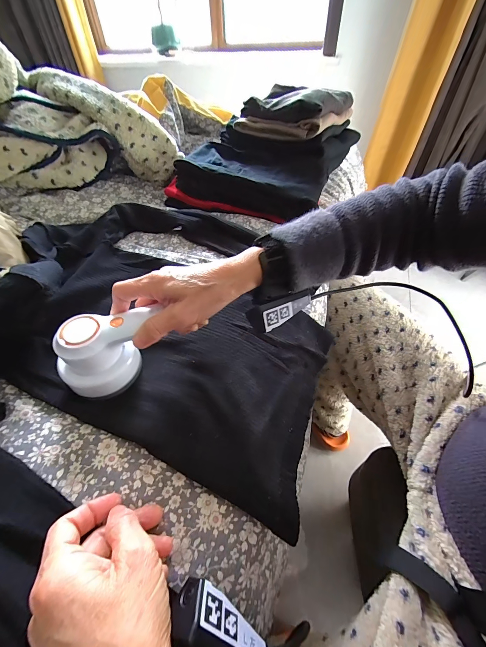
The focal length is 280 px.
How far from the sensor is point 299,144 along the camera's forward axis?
601 mm

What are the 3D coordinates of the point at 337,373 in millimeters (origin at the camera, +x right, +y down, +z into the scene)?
(187, 99, 545)

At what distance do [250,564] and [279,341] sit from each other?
229 mm

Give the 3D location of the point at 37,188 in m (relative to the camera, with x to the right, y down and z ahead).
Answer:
(-0.413, -0.271, 0.557)

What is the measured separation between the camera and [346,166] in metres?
0.80

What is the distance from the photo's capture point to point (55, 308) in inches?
13.25

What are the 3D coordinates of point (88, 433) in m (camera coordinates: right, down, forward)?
(-0.148, 0.105, 0.265)

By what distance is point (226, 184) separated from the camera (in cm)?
54.0

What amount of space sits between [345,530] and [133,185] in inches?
37.01

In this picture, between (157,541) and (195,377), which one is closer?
(157,541)

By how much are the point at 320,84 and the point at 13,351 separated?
180.3 cm

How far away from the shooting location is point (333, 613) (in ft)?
1.81

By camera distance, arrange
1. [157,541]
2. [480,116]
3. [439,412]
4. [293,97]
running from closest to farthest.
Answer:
[157,541] < [439,412] < [293,97] < [480,116]

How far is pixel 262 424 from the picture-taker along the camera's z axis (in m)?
0.29

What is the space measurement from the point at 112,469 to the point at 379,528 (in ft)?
1.42

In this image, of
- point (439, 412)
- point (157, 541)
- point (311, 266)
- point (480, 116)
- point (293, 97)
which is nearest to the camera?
point (157, 541)

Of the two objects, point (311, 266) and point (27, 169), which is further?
point (27, 169)

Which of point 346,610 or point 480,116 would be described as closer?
point 346,610

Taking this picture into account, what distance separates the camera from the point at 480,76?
43.53 inches

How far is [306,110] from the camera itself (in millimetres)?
563

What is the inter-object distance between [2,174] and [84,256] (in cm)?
25.6

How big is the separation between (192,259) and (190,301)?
0.21 m

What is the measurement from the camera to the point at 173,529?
0.734 feet
